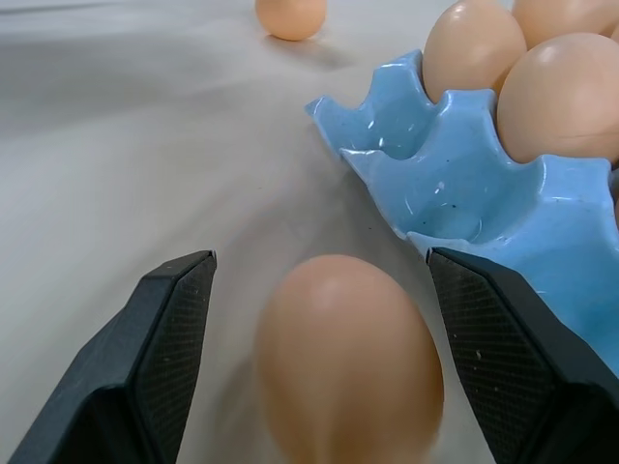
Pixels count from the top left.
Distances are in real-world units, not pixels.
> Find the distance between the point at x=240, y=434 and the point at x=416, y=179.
They're about 4.4 inches apart.
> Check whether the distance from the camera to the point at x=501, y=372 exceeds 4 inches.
Nope
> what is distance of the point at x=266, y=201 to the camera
6.0 inches, roughly.
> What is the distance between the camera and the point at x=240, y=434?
3.3 inches or so.
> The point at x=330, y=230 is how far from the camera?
Its depth is about 5.7 inches.
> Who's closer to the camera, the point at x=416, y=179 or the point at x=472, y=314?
It looks like the point at x=472, y=314 is nearer.
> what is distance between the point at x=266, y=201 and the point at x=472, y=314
About 3.7 inches, straight-line.
